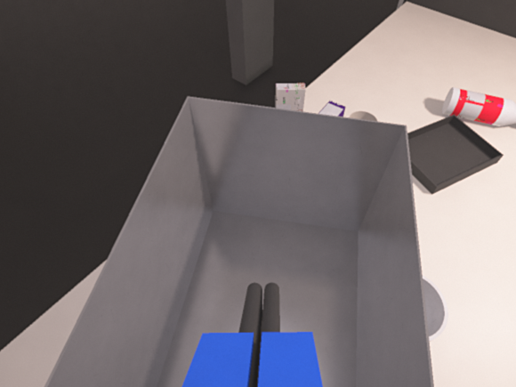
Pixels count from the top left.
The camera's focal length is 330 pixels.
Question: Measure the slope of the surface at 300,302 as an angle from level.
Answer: approx. 0 degrees

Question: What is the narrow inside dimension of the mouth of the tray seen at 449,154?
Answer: approx. 141 millimetres

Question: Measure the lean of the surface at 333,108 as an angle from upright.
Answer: approx. 90 degrees

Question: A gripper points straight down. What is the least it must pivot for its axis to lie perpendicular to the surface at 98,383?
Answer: approx. 90 degrees

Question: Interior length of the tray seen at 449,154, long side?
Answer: approx. 191 millimetres

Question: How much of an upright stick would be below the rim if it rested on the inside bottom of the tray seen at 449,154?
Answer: approx. 22 millimetres

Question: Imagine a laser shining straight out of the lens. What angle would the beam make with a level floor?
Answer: approx. 52 degrees

